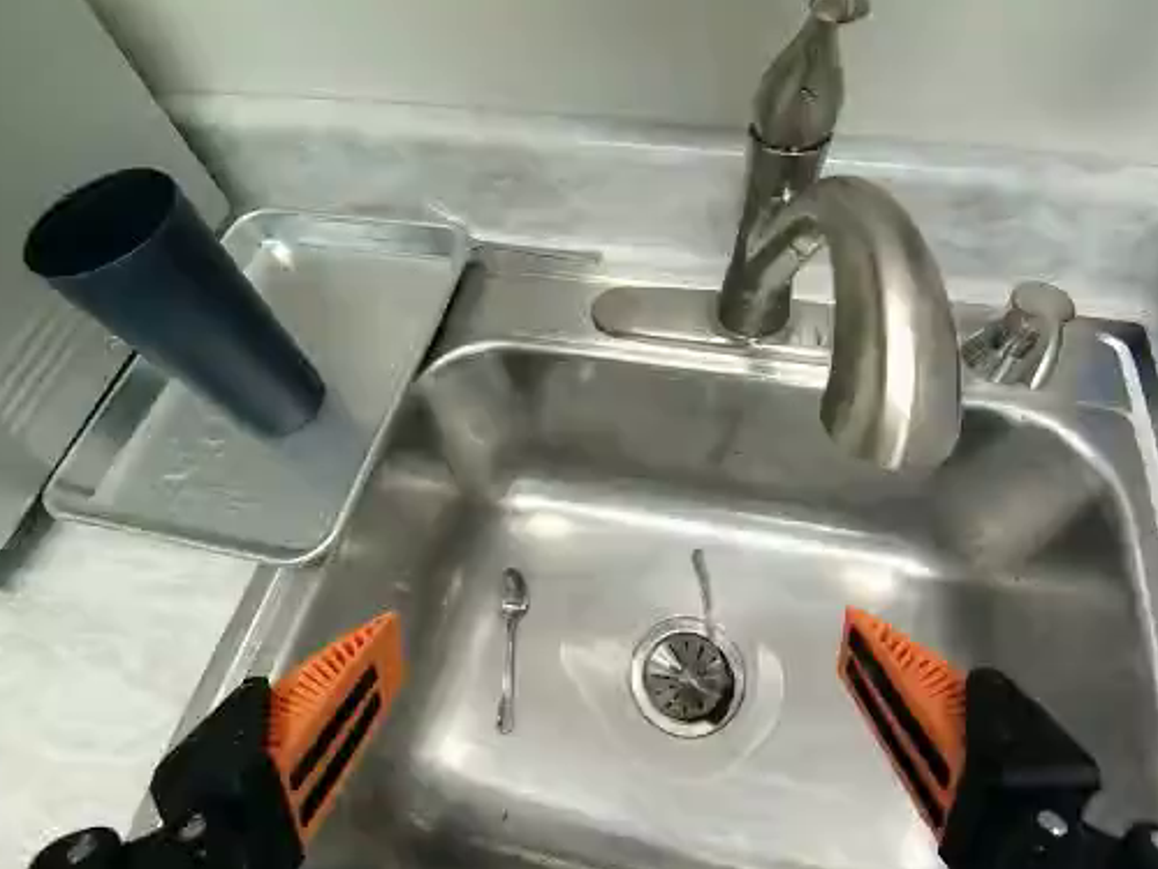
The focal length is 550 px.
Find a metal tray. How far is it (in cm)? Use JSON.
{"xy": [216, 506], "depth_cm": 40.8}
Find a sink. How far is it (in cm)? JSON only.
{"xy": [596, 814], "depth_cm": 49.7}
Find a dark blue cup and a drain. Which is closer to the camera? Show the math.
Dark blue cup: at (225, 337), depth ~ 35.0 cm
Drain: at (689, 677), depth ~ 54.8 cm
Compare the depths: 35.0 < 54.8
Closer to the camera: dark blue cup
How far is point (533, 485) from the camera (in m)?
0.61
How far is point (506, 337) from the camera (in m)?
0.47
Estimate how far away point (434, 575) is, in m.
0.53
